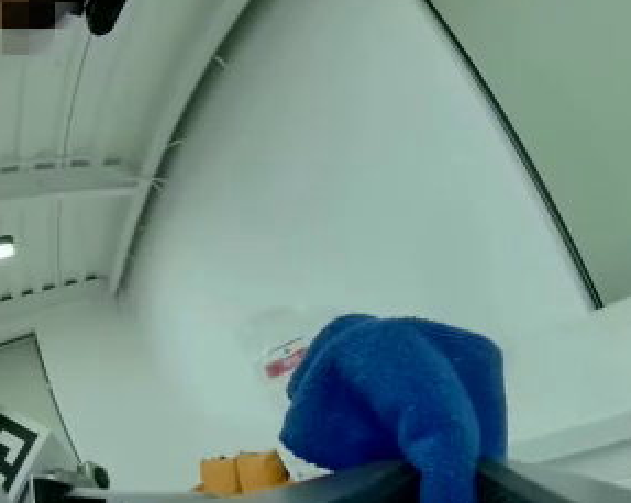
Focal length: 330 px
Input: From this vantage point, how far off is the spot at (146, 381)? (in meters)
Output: About 3.704 m.
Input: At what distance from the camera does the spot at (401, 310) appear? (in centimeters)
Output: About 115.9 cm.
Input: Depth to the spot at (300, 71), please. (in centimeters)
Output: About 147.2 cm.
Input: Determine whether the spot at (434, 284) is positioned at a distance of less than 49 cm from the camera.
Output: Nope.
